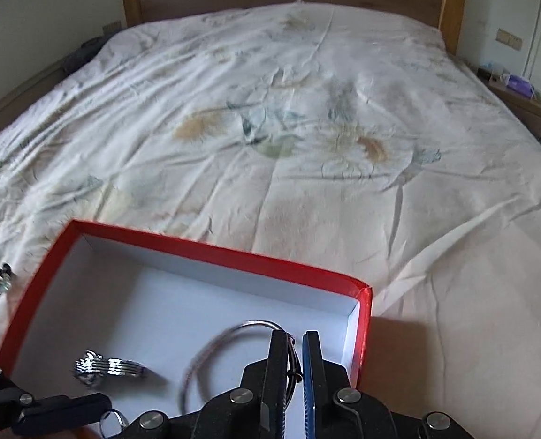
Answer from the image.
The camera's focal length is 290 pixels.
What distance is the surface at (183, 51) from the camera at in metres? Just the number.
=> 0.711
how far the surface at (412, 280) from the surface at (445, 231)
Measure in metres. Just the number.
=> 0.059
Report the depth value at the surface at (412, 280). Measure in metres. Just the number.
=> 0.157
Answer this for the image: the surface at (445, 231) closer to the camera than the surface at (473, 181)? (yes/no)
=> yes
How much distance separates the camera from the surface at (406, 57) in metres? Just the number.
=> 0.657
